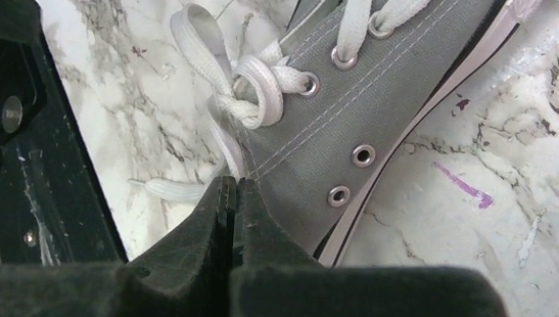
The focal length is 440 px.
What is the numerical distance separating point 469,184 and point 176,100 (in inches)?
6.58

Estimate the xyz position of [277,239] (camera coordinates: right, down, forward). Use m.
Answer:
(-0.001, 0.016, 0.091)

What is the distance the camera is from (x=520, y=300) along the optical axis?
0.17 meters

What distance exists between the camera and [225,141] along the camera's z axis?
0.16m

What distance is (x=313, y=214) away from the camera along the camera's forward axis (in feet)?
0.53

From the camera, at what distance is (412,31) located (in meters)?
0.15

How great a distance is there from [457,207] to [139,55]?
0.686ft

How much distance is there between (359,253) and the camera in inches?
8.04

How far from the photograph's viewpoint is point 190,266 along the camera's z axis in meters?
0.08

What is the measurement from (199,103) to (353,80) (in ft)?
0.41

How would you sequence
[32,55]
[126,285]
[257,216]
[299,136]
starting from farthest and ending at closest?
[32,55] → [299,136] → [257,216] → [126,285]

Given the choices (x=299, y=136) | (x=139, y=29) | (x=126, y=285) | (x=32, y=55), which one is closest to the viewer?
(x=126, y=285)

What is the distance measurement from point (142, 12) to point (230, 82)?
15.8 cm

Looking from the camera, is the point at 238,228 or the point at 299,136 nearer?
the point at 238,228

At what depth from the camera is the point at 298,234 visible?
6.45 inches

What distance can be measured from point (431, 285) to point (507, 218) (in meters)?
0.16

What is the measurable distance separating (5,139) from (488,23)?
0.36m

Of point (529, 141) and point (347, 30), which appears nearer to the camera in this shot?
point (347, 30)

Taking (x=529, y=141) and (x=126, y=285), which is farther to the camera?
(x=529, y=141)

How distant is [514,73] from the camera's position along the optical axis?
0.17 metres

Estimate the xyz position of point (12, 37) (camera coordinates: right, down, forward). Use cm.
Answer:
(-8.0, -3.6, 12.6)

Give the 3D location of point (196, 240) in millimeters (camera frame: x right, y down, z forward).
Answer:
(-17, 16, 90)

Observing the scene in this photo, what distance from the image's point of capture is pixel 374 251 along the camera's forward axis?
201mm
